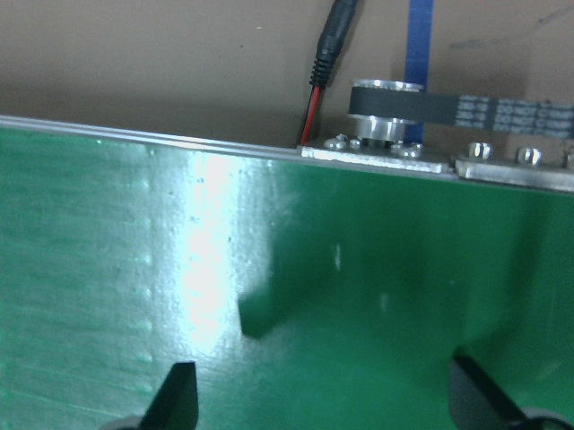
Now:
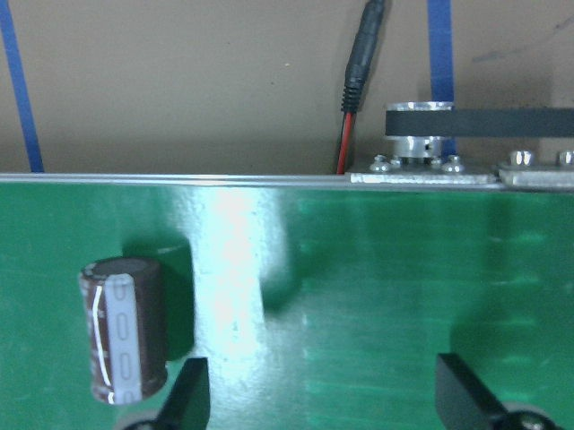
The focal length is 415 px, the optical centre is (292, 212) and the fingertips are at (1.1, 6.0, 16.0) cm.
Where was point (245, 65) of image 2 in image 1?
[215, 24]
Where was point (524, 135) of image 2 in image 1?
[486, 126]
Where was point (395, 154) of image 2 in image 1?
[358, 135]
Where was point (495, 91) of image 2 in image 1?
[469, 82]
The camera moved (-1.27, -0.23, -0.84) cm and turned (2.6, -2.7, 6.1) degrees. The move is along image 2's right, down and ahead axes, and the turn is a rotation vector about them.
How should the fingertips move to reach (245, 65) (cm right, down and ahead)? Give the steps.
Same point in image 1: (215, 24)
Lens distortion: small
Without the rotation = (215, 24) rotated by (-2.6, 2.7, -6.1) degrees = (218, 56)
Shift in x = 218 - 245 = -27 px
Pixels from centre = 218 - 292 = -74 px
Depth = (focal length * move right - pixels from centre * move ahead) / shift = (415 * (-1.27) - (-74) * (-0.84)) / (-27) = (-527.05 - 62.16) / (-27) = -589.21 / (-27) = 21.8 cm
Right of the camera = (x - centre x) * depth / focal length = (245 - 292) * 21.8 / 415 = -2.5 cm
Down from the camera = (y - centre y) * depth / focal length = (65 - 212) * 21.8 / 415 = -7.7 cm
Offset = (right, down, depth) - fingertips = (-2.5, -7.7, 21.8) - (1.1, 6.0, 16.0) = (-3.6, -13.7, 5.8) cm
Between the fingers? no
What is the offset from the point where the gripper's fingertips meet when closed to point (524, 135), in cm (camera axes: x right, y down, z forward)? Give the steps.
Same point in image 1: (486, 126)
Lens distortion: small
Without the rotation = (486, 126) rotated by (-2.6, 2.7, -6.1) degrees = (499, 122)
Shift in x = 499 - 524 = -25 px
Pixels from centre = 499 - 292 = 207 px
Depth = (focal length * move right - pixels from centre * move ahead) / shift = (415 * (-1.27) - 207 * (-0.84)) / (-25) = (-527.05 - (-173.88)) / (-25) = -353.17 / (-25) = 14.1 cm
Right of the camera = (x - centre x) * depth / focal length = (524 - 292) * 14.1 / 415 = 7.9 cm
Down from the camera = (y - centre y) * depth / focal length = (135 - 212) * 14.1 / 415 = -2.6 cm
Offset = (right, down, depth) - fingertips = (7.9, -2.6, 14.1) - (1.1, 6.0, 16.0) = (6.8, -8.6, -1.9) cm
Between the fingers? no
